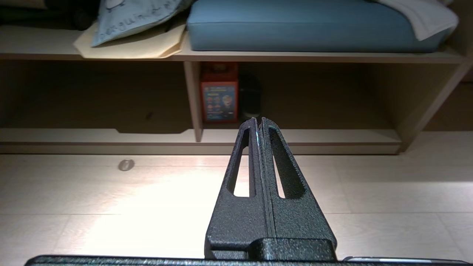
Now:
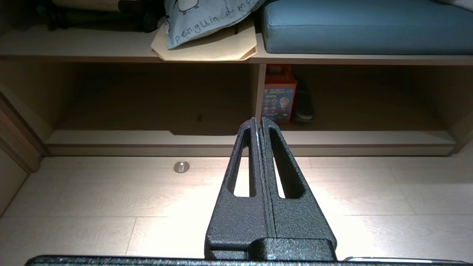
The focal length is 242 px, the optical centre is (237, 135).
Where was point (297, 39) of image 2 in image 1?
[218, 36]
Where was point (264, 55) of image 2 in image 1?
[188, 52]
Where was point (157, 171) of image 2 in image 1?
[101, 169]
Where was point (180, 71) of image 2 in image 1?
[139, 70]
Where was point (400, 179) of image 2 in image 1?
[344, 178]
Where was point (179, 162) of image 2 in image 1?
[124, 160]
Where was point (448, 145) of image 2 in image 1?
[394, 143]
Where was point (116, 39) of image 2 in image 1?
[46, 37]
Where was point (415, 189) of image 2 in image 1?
[357, 188]
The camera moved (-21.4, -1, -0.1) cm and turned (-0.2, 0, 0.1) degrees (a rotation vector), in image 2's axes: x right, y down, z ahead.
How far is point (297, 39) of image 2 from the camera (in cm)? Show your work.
Same point in image 1: (218, 36)
Lens distortion: small
With the camera's turn undone = (218, 36) rotated by (0.2, 0, -0.1) degrees = (218, 35)
Disparity in x = 218 - 297 = -79 px
Pixels from centre = 218 - 237 = -19 px
Depth = (focal length * move right - pixels from centre * move ahead) / disparity = (242 * (-21.4) - (-19) * (-0.1)) / (-79) = (-5178.8 - 1.9) / (-79) = -5180.7 / (-79) = 65.6 cm
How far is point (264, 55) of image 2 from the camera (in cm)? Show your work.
Same point in image 1: (188, 52)
Lens distortion: small
With the camera's turn undone = (188, 52) rotated by (0.2, 0, -0.1) degrees = (188, 51)
Disparity in x = 188 - 264 = -76 px
Pixels from centre = 188 - 237 = -49 px
Depth = (focal length * move right - pixels from centre * move ahead) / disparity = (242 * (-21.4) - (-49) * (-0.1)) / (-76) = (-5178.8 - 4.9) / (-76) = -5183.7 / (-76) = 68.2 cm
